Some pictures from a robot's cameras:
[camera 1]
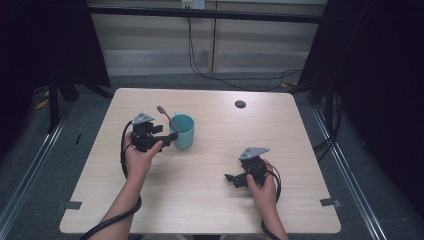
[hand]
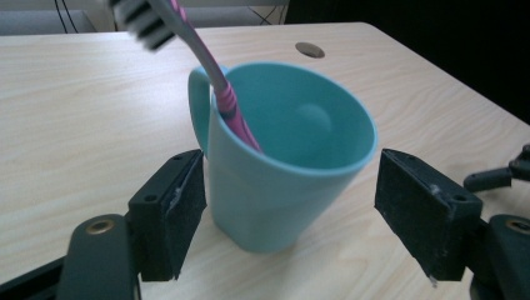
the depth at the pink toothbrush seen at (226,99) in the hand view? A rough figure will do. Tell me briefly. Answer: About 0.12 meters from the camera.
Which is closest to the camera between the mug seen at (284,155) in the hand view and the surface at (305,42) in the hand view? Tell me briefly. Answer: The mug seen at (284,155) in the hand view, it seems.
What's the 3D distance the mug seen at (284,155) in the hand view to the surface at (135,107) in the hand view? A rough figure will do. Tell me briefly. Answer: Somewhere around 0.15 meters.
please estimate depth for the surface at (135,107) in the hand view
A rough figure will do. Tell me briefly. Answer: Roughly 0.25 meters.
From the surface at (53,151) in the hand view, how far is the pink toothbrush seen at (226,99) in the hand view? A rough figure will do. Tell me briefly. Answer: It comes to 0.17 meters.
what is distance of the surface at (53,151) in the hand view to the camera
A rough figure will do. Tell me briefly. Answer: That's 0.20 meters.
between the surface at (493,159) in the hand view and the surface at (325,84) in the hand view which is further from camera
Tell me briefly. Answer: the surface at (493,159) in the hand view
